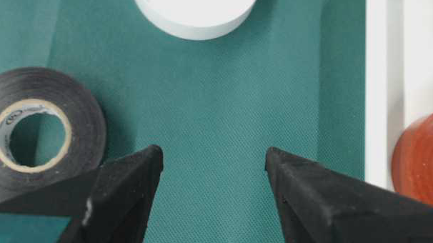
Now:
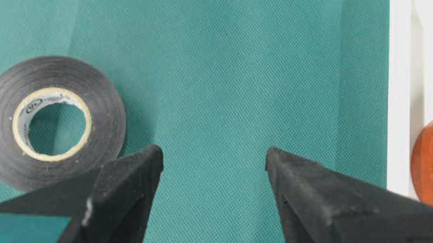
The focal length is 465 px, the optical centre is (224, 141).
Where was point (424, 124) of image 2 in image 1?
[404, 126]
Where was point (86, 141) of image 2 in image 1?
[66, 152]
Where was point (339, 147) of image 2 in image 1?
[319, 152]
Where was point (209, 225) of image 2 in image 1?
[192, 232]
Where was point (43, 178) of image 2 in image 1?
[24, 190]
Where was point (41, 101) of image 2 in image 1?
[20, 112]
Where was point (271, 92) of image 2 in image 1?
[252, 98]
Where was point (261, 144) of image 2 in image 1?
[242, 150]
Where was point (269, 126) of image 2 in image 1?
[249, 133]
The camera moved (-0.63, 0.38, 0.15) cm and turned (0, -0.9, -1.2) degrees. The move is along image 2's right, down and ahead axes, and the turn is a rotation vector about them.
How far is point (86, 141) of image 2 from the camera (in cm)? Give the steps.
In image 1: (66, 152)
Lens distortion: small
With the camera's turn undone = (66, 152) rotated by (0, 0.9, 1.2) degrees = (74, 149)
Parallax in x = 74 - 86 = -12 px
Pixels from centre = 74 - 224 = -150 px
Depth = (focal length * move right - pixels from centre * move ahead) / parallax = (465 * (-0.63) - (-150) * 0.15) / (-12) = (-292.95 - (-22.5)) / (-12) = -270.45 / (-12) = 22.5 cm
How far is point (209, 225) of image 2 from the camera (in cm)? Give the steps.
In image 1: (192, 232)
Lens distortion: small
With the camera's turn undone = (192, 232) rotated by (0, 0.9, 1.2) degrees = (197, 231)
Parallax in x = 197 - 209 = -12 px
Pixels from centre = 197 - 224 = -27 px
Depth = (focal length * move right - pixels from centre * move ahead) / parallax = (465 * (-0.63) - (-27) * 0.15) / (-12) = (-292.95 - (-4.05)) / (-12) = -288.9 / (-12) = 24.1 cm
